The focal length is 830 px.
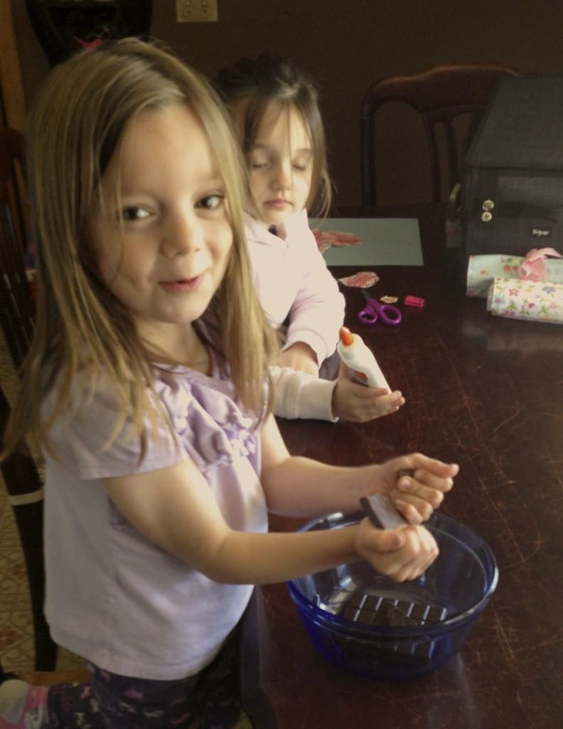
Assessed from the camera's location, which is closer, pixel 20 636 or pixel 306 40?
pixel 20 636

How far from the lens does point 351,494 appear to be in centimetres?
91

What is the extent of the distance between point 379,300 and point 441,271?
0.18 metres

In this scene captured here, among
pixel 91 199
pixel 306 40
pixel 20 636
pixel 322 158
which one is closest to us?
pixel 91 199

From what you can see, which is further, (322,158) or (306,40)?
(306,40)

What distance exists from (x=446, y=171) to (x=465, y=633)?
2716mm

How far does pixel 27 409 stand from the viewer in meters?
0.79

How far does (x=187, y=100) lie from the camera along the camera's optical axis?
769mm

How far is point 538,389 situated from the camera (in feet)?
3.84

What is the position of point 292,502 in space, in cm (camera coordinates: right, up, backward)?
(1, -16, -94)

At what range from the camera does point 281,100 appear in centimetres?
130

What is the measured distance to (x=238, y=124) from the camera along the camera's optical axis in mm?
1283

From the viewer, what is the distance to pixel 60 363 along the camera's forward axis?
770 mm

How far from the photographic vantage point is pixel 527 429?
1.08m

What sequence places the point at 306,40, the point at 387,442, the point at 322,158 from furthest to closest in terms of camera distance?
the point at 306,40 → the point at 322,158 → the point at 387,442

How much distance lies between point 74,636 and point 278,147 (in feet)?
2.53

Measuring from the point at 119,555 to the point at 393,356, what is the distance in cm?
58

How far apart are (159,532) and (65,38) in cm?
241

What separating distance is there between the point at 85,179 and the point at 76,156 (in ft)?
0.08

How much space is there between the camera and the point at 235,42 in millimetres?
2857

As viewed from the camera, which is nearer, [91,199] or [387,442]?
[91,199]

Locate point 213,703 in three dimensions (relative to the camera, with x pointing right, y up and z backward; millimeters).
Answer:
(-79, -394, -967)

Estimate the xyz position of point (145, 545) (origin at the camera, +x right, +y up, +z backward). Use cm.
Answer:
(-14, -18, -84)
